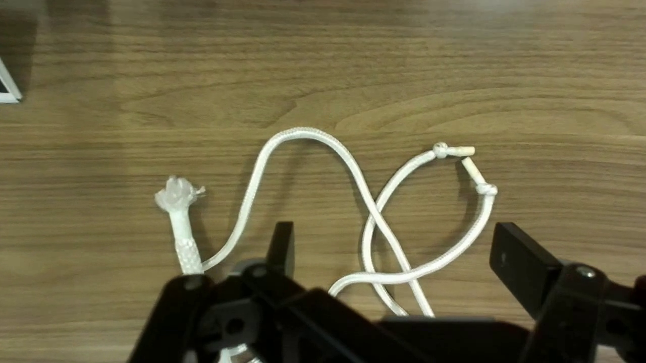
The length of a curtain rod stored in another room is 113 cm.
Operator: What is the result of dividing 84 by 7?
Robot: 12
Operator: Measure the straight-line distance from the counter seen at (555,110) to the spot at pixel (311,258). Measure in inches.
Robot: 8 inches
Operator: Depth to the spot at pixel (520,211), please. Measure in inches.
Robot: 11 inches
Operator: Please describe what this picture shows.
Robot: White cord lies in loose curves on a brown wood-grain surface, with black gripper parts visible along the bottom edge.
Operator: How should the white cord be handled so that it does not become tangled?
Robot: Lift it slowly by one end
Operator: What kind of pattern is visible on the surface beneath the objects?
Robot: A brown wood grain
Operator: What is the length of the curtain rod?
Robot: The curtain rod is 113 cm long.
